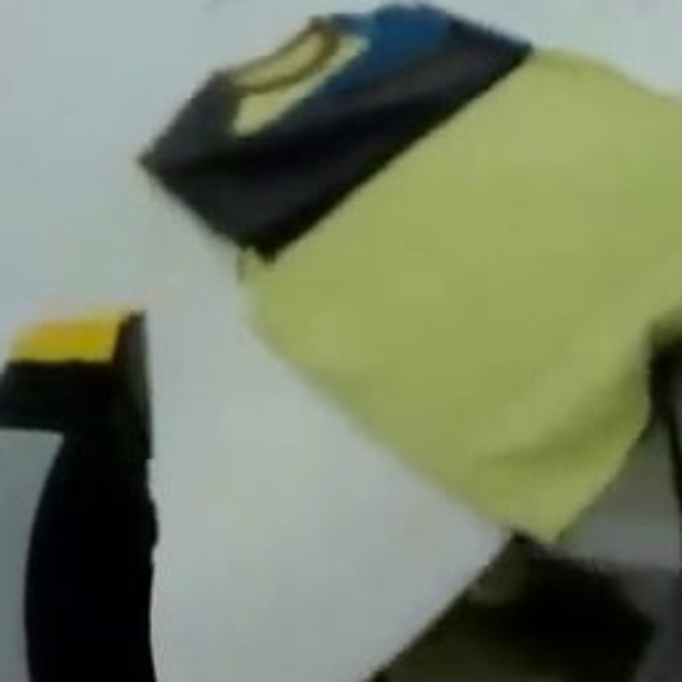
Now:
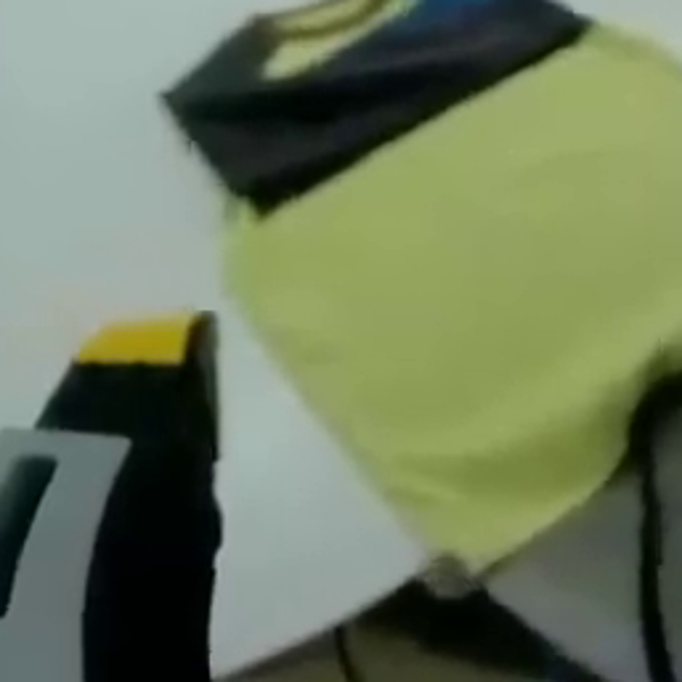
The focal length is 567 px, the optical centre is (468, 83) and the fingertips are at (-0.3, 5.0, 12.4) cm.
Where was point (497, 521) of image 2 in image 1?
[556, 494]
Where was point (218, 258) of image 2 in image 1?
[235, 306]
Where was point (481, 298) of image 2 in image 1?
[488, 306]
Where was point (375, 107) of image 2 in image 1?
[348, 149]
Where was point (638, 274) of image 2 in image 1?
[622, 265]
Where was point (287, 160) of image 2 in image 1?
[278, 208]
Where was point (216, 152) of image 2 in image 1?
[206, 208]
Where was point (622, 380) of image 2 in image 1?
[632, 355]
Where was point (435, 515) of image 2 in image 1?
[496, 503]
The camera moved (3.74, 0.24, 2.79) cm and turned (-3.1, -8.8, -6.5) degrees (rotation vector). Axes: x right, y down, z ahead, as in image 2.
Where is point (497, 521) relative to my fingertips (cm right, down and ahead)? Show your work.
Match in image 1: (556, 494)
Lens distortion: noticeable, but triangulation still works here
Corrected for the turn = (556, 494) rotated by (3.1, 8.8, 6.5) degrees = (597, 472)
Shift in x = 597 - 497 = 100 px
Pixels from centre = 597 - 468 = 129 px
Depth = (focal length * move right - pixels from centre * move ahead) / shift = (567 * 3.74 - 129 * 2.79) / 100 = (2120.58 - 359.91) / 100 = 1760.67 / 100 = 17.6 cm
Right of the camera ≈ 1.2 cm
Down from the camera ≈ 17.5 cm
From the fingertips = (right, down, depth) - fingertips = (1.2, 17.5, 17.6) - (-0.3, 5.0, 12.4) = (1.5, 12.5, 5.2) cm
Between the fingers? no
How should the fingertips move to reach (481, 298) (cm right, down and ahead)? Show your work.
Match in image 1: (488, 306)
Lens distortion: small
Corrected for the turn = (488, 306) rotated by (3.1, 8.8, 6.5) degrees = (551, 280)
Shift in x = 551 - 481 = 70 px
Pixels from centre = 551 - 468 = 83 px
Depth = (focal length * move right - pixels from centre * move ahead) / shift = (567 * 3.74 - 83 * 2.79) / 70 = (2120.58 - 231.57) / 70 = 1889.01 / 70 = 27.0 cm
Right of the camera ≈ 0.7 cm
Down from the camera ≈ 10.8 cm
From the fingertips = (right, down, depth) - fingertips = (0.7, 10.8, 27.0) - (-0.3, 5.0, 12.4) = (1.0, 5.8, 14.6) cm
Between the fingers? no
